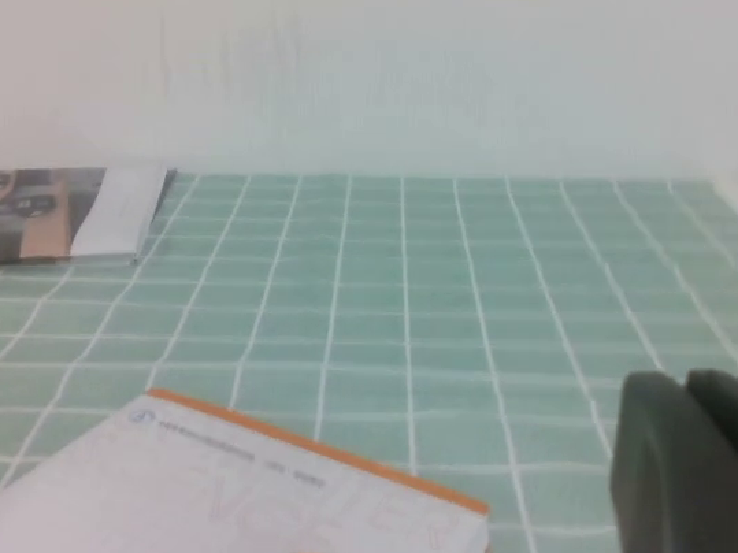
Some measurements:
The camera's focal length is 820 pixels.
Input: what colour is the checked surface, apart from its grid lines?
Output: it's a soft green.
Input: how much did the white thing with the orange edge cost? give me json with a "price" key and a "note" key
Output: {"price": null, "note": "can't tell the price from a photo"}
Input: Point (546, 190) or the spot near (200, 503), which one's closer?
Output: spot near (200, 503)
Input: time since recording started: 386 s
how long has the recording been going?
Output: 386 seconds
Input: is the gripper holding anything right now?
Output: no, it doesn't look like the gripper is holding anything.
